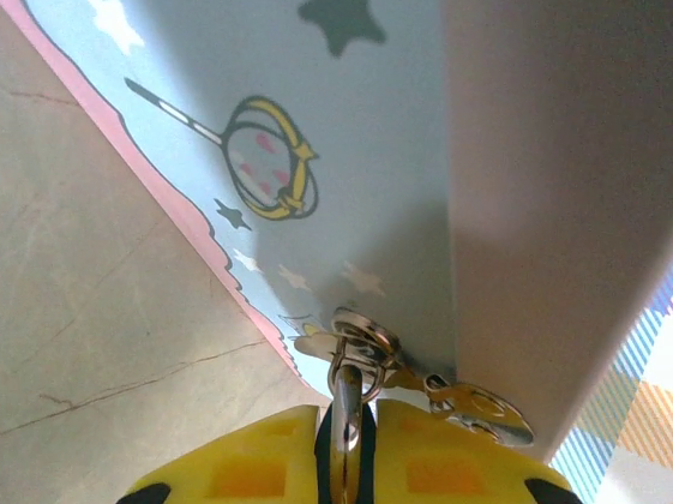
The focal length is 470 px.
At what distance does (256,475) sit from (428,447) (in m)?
0.026

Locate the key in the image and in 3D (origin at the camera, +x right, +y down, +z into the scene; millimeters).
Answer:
[485,408], at (25, 27, 80)

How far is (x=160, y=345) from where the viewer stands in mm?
97

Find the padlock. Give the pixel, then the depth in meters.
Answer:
(347, 424), 0.075 meters

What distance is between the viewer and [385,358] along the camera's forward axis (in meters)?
0.084

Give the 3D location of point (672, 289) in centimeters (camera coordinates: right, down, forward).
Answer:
(41.8, 4.7, 57.7)

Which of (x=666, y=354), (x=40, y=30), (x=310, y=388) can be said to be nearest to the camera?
(x=40, y=30)

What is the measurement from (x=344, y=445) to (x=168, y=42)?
6.1 cm

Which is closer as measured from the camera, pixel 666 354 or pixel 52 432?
pixel 52 432

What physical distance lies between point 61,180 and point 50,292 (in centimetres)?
1.8

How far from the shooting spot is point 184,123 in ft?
0.219

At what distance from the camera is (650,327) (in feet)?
1.913

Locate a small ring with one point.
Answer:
[365, 336]

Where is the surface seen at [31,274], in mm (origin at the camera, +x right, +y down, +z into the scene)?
(-46, 3, 70)

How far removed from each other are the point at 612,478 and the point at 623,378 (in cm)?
12.4

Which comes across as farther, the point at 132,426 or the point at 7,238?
the point at 132,426

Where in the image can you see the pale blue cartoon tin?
(323, 94)

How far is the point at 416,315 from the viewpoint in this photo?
72 mm

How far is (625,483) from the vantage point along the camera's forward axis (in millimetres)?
575

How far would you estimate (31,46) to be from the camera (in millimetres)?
61

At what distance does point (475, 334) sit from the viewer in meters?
0.066
